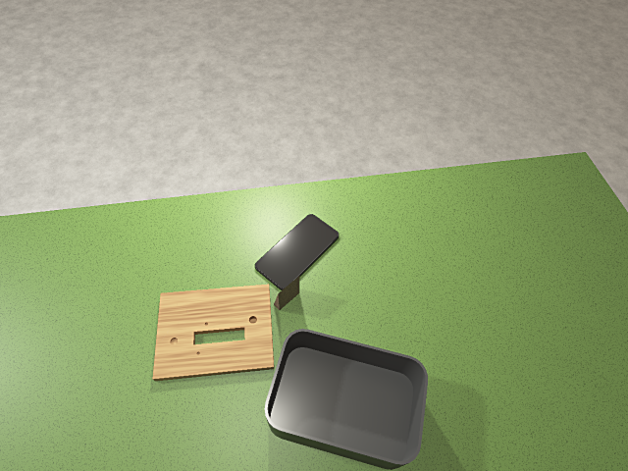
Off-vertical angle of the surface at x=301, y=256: 90 degrees
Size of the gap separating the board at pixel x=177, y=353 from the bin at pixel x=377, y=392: 11 millimeters
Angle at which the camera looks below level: 57 degrees
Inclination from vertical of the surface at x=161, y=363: 90 degrees
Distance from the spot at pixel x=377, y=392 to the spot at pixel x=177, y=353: 311 millimeters
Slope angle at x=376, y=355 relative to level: 90 degrees
